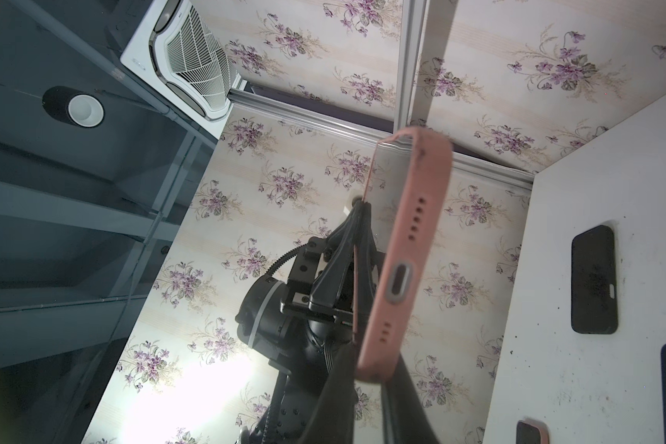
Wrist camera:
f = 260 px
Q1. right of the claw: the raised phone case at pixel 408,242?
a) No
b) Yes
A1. b) Yes

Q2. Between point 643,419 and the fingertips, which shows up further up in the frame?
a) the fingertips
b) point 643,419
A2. a) the fingertips

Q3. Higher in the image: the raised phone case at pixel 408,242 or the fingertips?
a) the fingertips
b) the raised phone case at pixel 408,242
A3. b) the raised phone case at pixel 408,242

